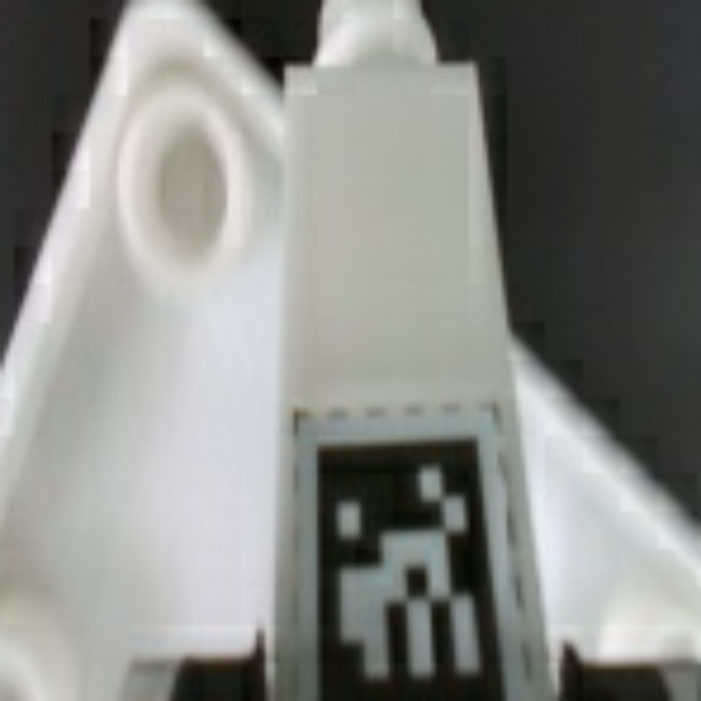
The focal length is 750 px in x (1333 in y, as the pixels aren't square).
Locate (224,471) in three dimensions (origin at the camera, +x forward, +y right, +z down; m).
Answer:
(0.231, -0.039, 0.021)

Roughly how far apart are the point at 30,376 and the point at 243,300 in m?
0.064

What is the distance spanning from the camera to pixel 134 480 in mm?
230

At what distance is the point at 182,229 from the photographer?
8.72 inches

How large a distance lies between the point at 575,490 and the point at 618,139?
6.3cm

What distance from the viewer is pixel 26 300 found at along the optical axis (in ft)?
0.746

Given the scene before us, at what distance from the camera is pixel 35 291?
225mm

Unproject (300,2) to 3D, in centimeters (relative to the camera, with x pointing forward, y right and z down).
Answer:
(22.5, -1.5, -5.9)

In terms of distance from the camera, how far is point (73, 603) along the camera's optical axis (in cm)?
23.2

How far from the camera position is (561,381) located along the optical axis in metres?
0.237

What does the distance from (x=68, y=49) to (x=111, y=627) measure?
99mm

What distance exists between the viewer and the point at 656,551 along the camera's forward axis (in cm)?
23.9

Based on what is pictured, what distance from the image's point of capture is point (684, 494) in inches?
9.48

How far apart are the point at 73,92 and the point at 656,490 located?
194mm

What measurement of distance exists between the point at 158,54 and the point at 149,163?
0.71 inches

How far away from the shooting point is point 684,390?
9.40 inches

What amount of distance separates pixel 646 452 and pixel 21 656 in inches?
7.56

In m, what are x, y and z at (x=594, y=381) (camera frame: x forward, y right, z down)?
(0.237, 0.078, 0.005)
